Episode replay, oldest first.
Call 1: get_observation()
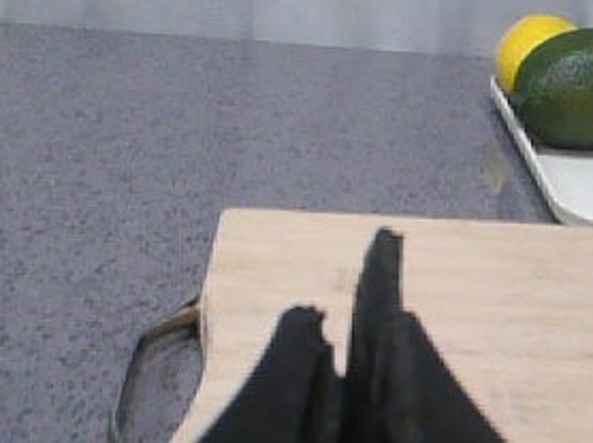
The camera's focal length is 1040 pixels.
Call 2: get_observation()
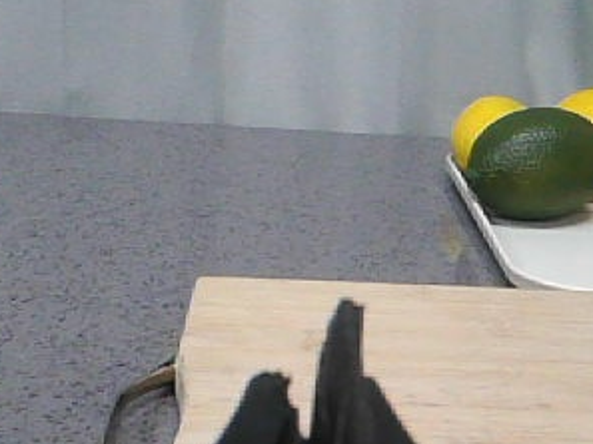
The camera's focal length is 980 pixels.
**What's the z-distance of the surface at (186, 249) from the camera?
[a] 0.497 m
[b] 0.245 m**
a

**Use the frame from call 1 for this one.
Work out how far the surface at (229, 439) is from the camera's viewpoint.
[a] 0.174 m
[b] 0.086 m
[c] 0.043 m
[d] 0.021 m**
b

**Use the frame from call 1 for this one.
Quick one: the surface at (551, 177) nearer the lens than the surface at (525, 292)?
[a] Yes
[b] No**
b

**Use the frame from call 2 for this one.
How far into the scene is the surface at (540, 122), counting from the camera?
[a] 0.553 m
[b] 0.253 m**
a

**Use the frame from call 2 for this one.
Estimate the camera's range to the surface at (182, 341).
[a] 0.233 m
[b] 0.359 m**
b

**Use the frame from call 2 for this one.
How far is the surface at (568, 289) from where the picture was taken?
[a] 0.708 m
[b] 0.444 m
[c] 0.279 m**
b

